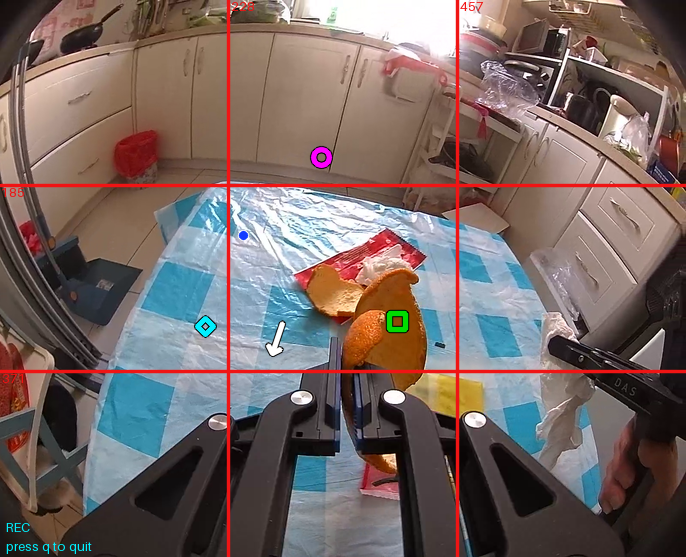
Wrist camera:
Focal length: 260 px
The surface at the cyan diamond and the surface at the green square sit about 15.3 centimeters from each other.
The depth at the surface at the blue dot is 27.2 centimeters.
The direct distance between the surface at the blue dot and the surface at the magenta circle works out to 105.3 centimeters.
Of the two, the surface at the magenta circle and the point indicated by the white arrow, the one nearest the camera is the point indicated by the white arrow.
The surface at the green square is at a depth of 12.4 centimeters.
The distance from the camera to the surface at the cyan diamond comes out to 19.1 centimeters.
